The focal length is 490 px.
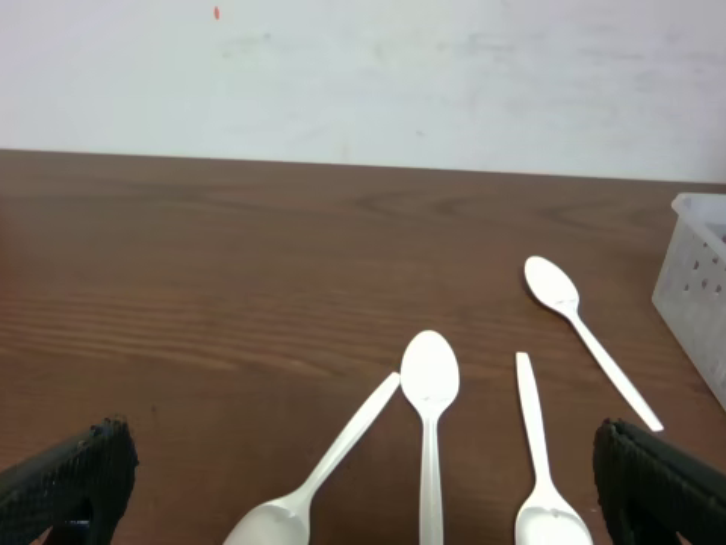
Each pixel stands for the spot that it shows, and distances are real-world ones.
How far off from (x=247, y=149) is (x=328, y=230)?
7.87 inches

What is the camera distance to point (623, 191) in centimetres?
56.7

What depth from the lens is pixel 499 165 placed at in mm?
590

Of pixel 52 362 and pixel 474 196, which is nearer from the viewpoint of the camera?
pixel 52 362

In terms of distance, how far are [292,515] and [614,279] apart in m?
0.332

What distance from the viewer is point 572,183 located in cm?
58.3

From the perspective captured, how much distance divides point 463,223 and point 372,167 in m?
0.162

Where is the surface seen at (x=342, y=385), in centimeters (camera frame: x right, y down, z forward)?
(-1.3, 7.4, 32.1)

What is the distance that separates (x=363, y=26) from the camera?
1.690 feet

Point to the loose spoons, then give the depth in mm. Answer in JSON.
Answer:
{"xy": [430, 379], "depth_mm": 316}

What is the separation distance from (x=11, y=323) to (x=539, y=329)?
1.303 ft

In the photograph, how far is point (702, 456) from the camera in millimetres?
281

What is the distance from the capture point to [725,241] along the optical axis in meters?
0.369

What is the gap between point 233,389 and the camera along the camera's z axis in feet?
1.035

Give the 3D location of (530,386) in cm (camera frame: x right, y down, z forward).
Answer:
(10.9, 7.4, 32.0)

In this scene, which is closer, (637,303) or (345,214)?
(637,303)

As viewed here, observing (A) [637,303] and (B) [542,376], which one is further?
(A) [637,303]

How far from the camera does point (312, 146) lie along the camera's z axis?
0.597m
